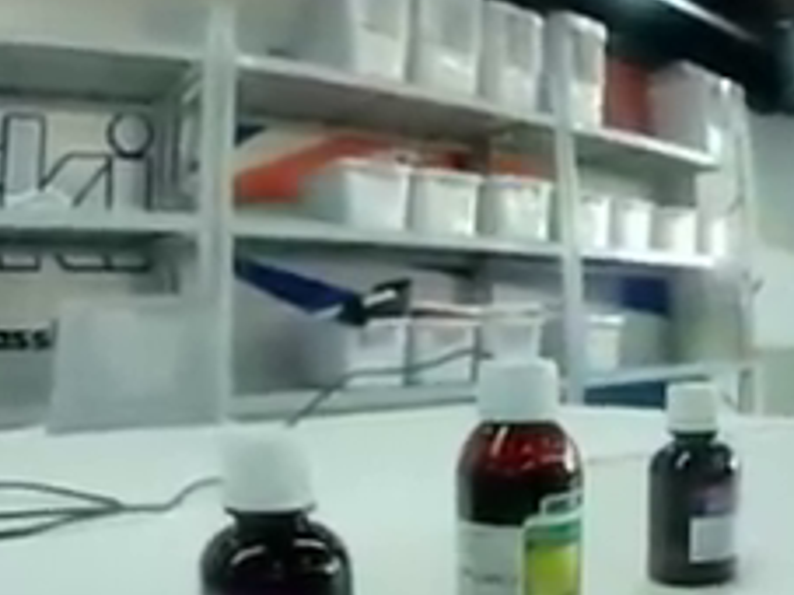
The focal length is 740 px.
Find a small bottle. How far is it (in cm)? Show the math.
Position in the image: (515, 456)
Opposite edges: (459, 512), (578, 512)
Size in the image = 578 - 459 = 119 px
Actual size ≈ 4.4 cm
Distance from the camera = focal length × actual size / size in the image = 740 × 4.4 / 119 = 27.4 cm
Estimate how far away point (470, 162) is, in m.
2.776
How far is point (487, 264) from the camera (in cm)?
279.8
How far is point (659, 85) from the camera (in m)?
3.367
